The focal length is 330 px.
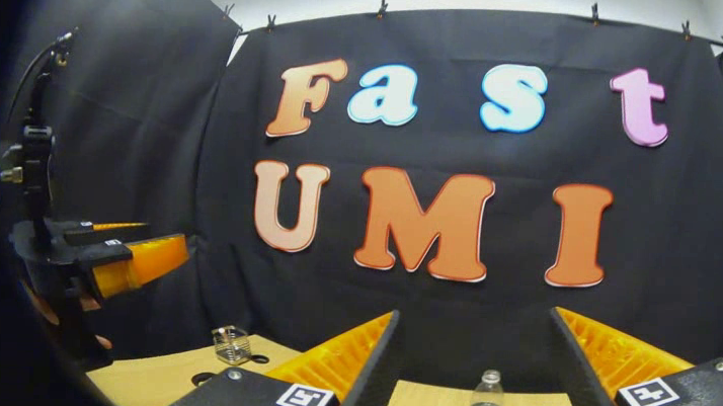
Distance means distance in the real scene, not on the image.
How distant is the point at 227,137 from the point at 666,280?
160.6 cm

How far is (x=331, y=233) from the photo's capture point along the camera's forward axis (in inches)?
38.09

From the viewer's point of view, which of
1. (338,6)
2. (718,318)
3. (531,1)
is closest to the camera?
(718,318)

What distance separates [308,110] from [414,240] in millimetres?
639

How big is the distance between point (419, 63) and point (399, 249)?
691 millimetres

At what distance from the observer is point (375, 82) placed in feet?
3.353

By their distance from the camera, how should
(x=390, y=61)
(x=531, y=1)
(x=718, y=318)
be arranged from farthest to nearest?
(x=531, y=1) > (x=390, y=61) > (x=718, y=318)

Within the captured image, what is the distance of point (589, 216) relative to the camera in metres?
0.700

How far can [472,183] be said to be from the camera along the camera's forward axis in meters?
0.826

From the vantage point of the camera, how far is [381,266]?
88.0cm

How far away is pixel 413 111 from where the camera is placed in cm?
94.5

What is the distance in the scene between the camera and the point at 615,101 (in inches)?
28.32

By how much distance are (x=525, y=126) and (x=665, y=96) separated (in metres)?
0.553

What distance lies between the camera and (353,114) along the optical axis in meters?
1.021

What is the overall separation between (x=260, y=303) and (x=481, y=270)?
2.430 ft

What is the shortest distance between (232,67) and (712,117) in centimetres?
194.0

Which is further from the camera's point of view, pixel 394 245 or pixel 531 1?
pixel 531 1

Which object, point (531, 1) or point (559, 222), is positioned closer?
point (559, 222)

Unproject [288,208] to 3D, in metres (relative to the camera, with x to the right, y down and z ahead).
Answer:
(-0.243, 0.022, 1.046)

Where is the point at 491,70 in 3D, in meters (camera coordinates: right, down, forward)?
(0.387, -0.476, 0.876)

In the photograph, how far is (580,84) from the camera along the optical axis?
2.525 ft

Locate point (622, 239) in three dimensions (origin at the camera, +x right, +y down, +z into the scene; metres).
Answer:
(0.676, 0.134, 0.653)

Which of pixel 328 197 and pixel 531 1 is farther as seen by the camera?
pixel 531 1
